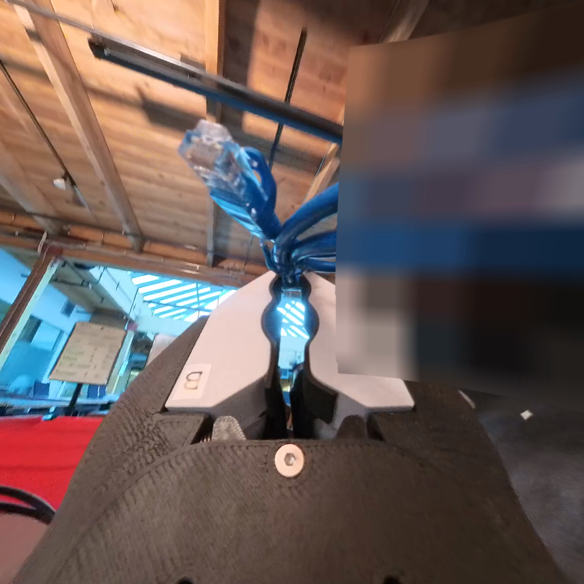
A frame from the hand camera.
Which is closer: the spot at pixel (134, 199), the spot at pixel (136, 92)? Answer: spot at pixel (136, 92)
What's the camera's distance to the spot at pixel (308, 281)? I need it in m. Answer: 0.11
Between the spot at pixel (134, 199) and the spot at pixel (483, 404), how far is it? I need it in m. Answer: 4.41
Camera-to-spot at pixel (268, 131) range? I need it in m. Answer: 2.55
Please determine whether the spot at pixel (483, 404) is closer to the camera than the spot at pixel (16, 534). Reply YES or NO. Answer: YES.
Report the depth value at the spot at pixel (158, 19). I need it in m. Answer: 1.86
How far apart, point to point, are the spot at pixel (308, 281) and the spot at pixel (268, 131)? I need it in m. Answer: 2.96
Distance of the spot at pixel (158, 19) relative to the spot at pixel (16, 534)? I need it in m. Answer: 2.91
